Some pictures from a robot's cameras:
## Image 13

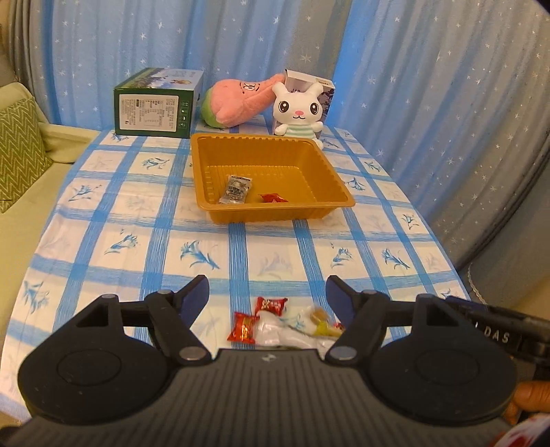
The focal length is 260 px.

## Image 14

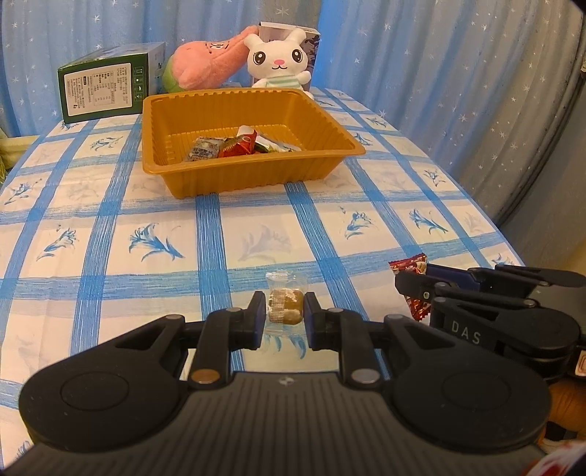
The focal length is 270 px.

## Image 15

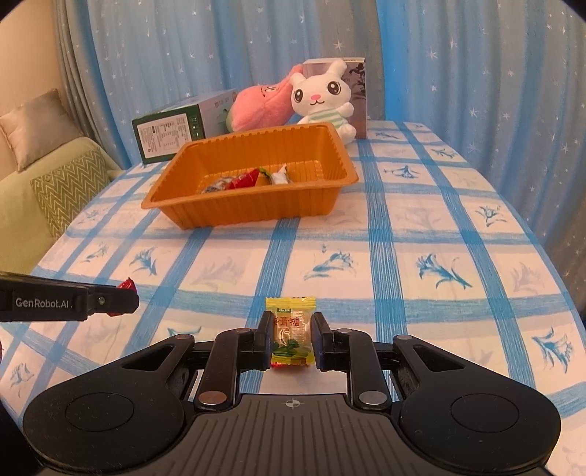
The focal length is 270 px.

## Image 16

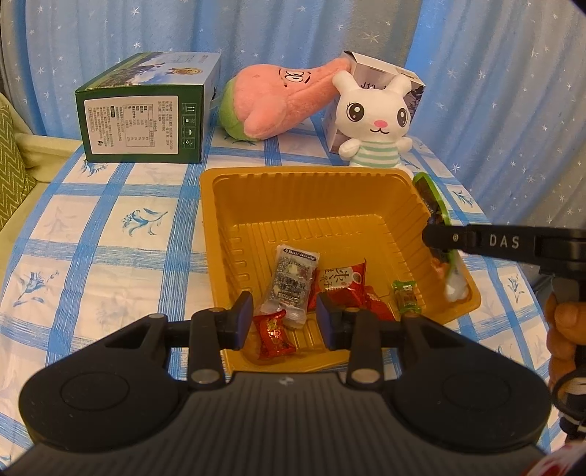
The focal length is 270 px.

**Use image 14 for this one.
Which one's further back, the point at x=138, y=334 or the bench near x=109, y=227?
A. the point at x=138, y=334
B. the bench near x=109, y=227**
B.

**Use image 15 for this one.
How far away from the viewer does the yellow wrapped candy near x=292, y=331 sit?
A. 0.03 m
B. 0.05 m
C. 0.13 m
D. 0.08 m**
C.

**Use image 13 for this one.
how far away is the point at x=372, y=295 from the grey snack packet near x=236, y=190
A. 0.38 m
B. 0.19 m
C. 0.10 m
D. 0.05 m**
A.

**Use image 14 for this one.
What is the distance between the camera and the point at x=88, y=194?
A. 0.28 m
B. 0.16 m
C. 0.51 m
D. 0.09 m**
A.

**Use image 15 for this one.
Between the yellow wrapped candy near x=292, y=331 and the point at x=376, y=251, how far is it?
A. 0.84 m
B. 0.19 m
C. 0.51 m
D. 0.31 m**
B.

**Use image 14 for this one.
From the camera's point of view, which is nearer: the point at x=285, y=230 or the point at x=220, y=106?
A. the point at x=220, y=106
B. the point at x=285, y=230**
B.

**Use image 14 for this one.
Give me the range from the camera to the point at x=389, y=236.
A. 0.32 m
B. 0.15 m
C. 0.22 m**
A.

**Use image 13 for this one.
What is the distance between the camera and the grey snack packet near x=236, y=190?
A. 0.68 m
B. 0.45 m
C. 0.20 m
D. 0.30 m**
B.

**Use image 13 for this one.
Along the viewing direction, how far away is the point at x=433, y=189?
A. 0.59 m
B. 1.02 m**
B.

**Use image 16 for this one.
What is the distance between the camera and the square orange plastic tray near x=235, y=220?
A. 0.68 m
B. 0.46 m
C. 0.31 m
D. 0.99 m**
C.

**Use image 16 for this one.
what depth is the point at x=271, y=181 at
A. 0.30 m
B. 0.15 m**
A.

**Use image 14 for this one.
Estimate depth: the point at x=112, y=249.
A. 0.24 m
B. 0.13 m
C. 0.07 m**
A.

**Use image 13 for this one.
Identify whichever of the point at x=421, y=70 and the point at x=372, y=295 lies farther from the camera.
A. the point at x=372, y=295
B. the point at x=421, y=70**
B.

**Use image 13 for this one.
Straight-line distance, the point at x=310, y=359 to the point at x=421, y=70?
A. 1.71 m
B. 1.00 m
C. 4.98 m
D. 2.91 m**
B.

